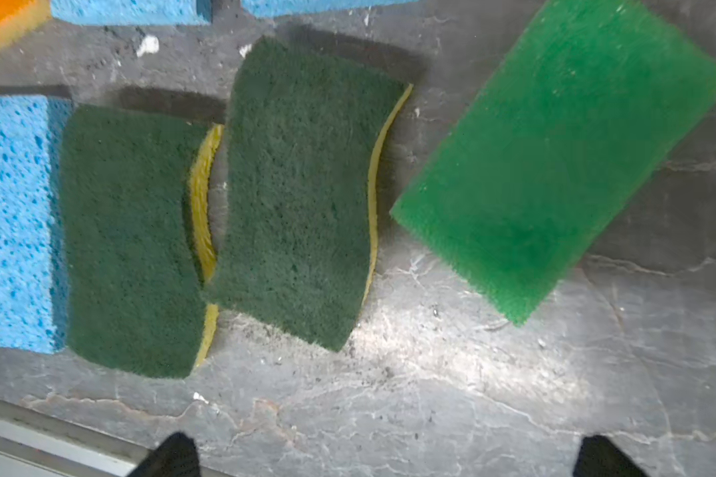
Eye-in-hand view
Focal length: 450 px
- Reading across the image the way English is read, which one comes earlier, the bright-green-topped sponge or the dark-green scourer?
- the dark-green scourer
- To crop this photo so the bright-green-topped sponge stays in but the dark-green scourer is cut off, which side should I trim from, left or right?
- left
